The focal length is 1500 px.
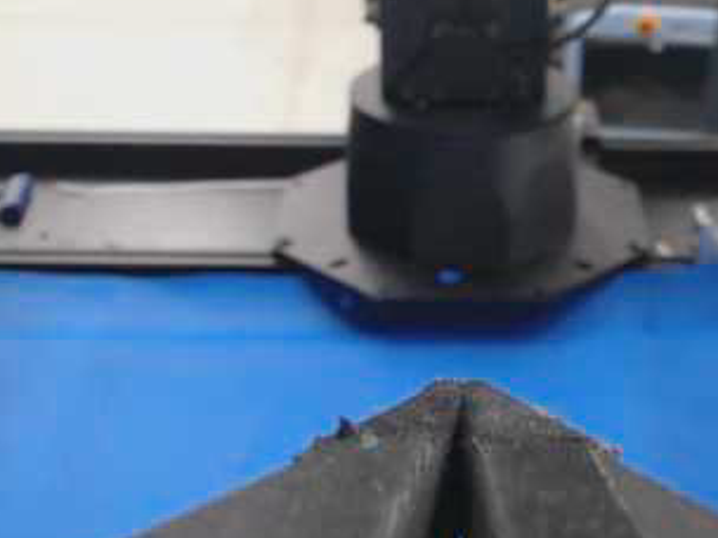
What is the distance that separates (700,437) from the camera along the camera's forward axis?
0.680m

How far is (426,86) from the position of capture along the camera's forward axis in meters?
0.762

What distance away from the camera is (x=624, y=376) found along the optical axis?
2.392ft

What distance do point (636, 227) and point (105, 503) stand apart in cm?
71.9

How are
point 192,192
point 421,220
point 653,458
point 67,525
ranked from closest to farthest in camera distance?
point 67,525 → point 653,458 → point 421,220 → point 192,192

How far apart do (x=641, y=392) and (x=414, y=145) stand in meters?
0.169

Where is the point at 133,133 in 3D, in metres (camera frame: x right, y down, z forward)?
(-0.142, -0.085, 0.967)

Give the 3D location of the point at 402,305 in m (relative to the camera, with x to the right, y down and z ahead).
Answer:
(0.022, 0.019, 0.766)

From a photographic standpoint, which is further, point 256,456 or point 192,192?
point 192,192

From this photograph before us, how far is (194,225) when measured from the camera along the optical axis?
0.892m

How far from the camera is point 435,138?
75.4cm

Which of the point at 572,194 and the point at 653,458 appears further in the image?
the point at 572,194

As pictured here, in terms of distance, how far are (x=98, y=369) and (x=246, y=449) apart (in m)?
0.106

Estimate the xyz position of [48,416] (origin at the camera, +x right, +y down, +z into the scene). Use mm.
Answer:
(-144, 68, 702)

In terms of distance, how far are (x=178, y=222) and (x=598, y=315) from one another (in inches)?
10.30

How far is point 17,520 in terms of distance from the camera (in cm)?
12.1

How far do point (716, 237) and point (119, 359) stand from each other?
33.9cm

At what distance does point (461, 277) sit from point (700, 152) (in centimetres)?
24.5

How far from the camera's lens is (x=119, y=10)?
3862 millimetres

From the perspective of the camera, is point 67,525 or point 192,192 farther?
point 192,192

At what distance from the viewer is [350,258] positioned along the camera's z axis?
2.619 feet

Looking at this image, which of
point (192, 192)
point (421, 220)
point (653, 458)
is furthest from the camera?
point (192, 192)

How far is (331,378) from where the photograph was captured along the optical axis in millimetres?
728
